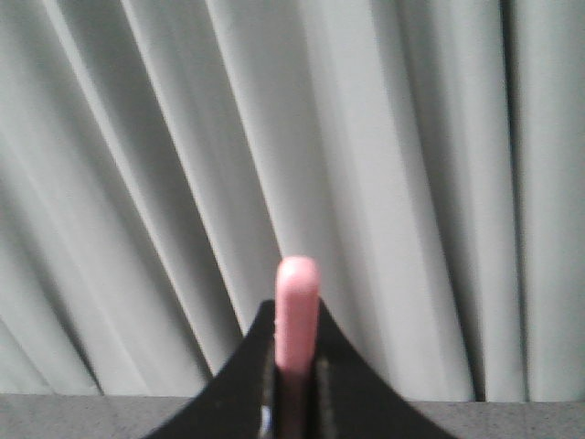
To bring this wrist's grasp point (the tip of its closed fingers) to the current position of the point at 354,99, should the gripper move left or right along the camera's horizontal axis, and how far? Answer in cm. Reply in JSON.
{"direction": "right", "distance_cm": 5.9}

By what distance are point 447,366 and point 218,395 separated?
49.7cm

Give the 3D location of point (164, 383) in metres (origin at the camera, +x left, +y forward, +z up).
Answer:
(0.180, 0.652, -0.251)

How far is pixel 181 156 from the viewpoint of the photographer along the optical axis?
503 millimetres

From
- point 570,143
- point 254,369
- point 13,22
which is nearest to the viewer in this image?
point 254,369

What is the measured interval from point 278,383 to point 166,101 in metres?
0.43

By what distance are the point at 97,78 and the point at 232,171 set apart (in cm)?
17.1

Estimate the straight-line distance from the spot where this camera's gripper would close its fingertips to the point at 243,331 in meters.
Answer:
0.50

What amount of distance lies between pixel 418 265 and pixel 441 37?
222 mm

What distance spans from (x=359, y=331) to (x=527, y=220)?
0.792 feet

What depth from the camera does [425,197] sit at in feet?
1.47

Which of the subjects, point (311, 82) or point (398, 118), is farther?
point (311, 82)

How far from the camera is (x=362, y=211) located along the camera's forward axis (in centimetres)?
49.1

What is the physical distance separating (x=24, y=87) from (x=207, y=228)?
25.4 cm

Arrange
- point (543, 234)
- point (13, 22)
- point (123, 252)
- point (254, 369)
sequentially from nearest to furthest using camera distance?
1. point (254, 369)
2. point (543, 234)
3. point (13, 22)
4. point (123, 252)

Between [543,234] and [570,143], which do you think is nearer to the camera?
[570,143]

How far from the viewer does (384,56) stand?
1.308ft

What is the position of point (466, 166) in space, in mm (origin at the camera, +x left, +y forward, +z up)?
(-170, 434, 40)

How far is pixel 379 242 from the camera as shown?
19.25 inches

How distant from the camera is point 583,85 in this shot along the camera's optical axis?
1.216 feet

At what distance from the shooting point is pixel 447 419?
1.635 ft

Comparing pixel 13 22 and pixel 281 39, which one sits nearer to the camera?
pixel 281 39

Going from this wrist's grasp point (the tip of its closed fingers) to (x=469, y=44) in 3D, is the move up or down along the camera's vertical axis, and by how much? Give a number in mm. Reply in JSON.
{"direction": "up", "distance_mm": 170}

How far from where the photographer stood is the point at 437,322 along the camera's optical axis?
1.611ft

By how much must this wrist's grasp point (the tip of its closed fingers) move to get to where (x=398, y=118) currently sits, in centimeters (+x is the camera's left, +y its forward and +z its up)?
(-9.9, 30.3, 11.6)

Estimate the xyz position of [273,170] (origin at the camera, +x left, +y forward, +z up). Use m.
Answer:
(0.016, 0.469, 0.040)

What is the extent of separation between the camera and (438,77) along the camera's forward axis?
0.41 metres
